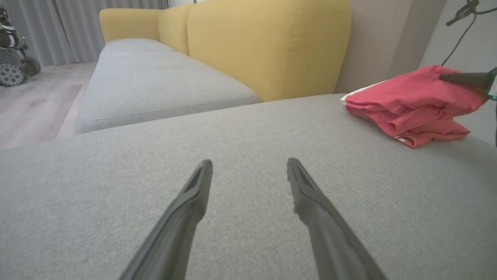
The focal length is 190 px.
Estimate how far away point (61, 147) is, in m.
0.28
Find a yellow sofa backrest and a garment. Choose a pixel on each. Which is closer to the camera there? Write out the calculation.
Yellow sofa backrest: at (268, 43), depth ≈ 64.4 cm
Garment: at (411, 105), depth ≈ 29.9 cm
Comparison: 29.9 < 64.4
Closer: garment
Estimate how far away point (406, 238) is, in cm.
18.5
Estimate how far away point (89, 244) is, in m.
0.15
